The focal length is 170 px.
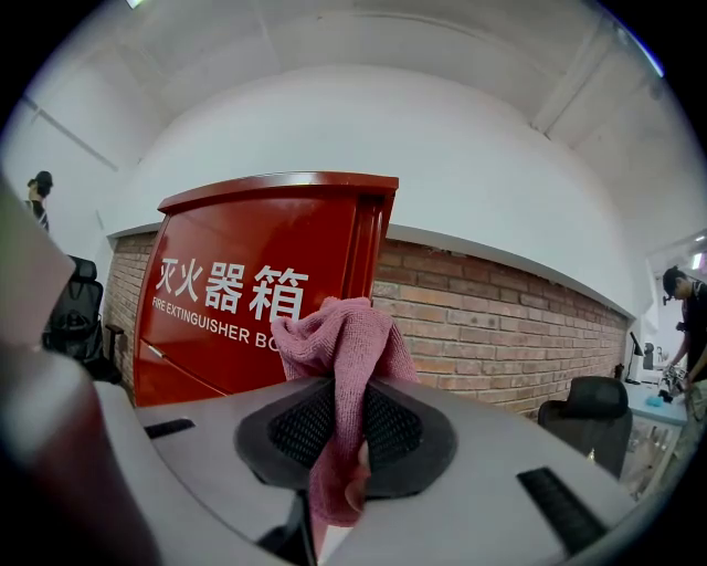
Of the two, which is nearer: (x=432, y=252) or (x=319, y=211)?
(x=319, y=211)

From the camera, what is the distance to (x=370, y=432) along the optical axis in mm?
83

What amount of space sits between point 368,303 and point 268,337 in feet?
0.268

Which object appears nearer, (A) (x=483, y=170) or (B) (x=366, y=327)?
(B) (x=366, y=327)

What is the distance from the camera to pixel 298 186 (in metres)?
0.133

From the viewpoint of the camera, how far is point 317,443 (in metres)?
0.075

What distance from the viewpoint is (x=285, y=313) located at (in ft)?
0.400

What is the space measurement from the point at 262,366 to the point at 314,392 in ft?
0.216

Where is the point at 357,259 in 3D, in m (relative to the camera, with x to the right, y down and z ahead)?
(0.005, -0.023, 0.127)

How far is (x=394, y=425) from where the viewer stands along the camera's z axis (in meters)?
0.066

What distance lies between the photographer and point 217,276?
5.23 inches

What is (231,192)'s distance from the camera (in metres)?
0.143

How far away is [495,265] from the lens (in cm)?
55.2

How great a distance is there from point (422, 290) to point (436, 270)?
3.77 inches

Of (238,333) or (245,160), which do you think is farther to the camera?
(245,160)

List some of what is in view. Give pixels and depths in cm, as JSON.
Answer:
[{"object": "fire extinguisher box", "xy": [243, 289], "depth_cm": 12.8}, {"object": "rough brick wall", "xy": [486, 320], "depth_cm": 52.2}]

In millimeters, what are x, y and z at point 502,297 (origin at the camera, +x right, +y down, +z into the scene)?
(605, 32, 532)

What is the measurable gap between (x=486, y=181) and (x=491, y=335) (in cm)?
58.5
